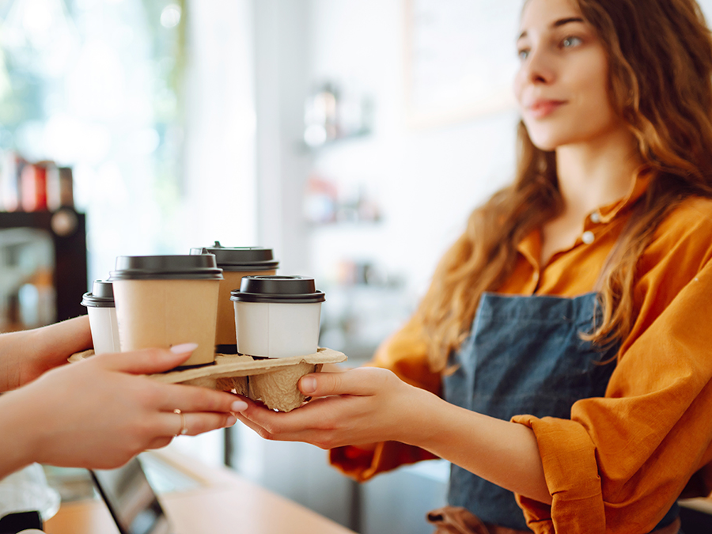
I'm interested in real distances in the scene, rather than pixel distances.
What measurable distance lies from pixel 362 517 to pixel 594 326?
4.63 feet

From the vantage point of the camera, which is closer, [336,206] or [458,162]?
[458,162]

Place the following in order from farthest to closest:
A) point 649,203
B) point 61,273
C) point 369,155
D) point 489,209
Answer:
point 369,155
point 61,273
point 489,209
point 649,203

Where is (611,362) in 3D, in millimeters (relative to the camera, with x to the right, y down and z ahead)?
(401, 150, 976)

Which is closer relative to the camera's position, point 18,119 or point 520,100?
point 520,100

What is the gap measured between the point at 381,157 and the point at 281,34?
1039mm

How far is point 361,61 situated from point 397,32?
0.29 m

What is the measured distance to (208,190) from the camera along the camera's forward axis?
3.65 m

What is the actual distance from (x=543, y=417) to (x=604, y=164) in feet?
1.54

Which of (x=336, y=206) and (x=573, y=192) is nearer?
(x=573, y=192)

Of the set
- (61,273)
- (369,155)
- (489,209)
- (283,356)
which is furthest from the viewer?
(369,155)

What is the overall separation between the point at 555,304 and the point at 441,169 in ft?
5.40

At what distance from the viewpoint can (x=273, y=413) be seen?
67cm

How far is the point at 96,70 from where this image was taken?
3.49 meters

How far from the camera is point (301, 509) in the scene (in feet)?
4.15

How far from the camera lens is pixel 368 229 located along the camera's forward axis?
301cm

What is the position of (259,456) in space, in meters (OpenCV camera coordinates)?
(-0.43, 0.85, 2.73)

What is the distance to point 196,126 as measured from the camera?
12.2 ft

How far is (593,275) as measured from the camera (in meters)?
1.05

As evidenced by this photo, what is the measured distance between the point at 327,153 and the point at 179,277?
2786mm

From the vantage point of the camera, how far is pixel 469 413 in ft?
2.70

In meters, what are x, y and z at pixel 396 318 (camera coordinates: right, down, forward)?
(0.18, 0.23, 2.80)

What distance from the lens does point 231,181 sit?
138 inches
